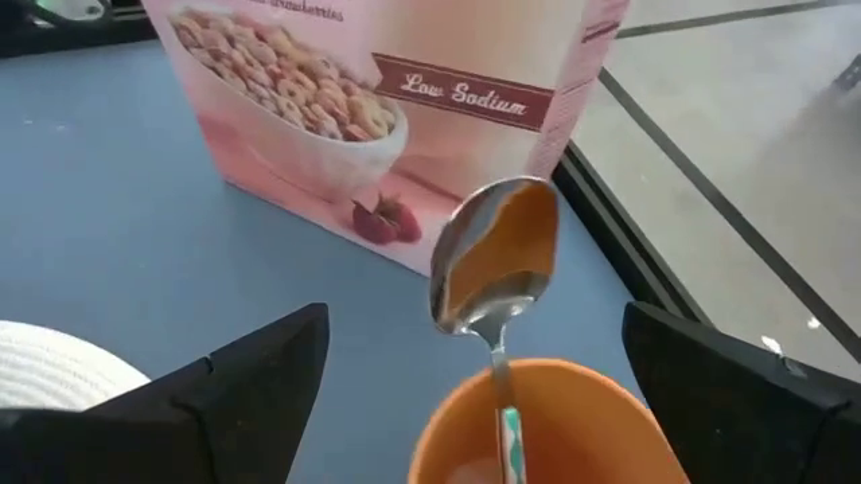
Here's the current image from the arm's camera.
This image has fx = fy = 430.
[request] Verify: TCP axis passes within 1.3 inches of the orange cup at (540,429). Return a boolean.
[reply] false
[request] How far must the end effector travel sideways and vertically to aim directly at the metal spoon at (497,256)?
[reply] right 0.2 inches, then up 0.7 inches
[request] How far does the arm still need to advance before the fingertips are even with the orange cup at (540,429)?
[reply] 0.9 inches
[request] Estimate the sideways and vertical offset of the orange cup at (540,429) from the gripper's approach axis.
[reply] right 1.1 inches, then down 2.3 inches
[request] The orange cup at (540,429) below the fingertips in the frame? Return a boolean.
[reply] true
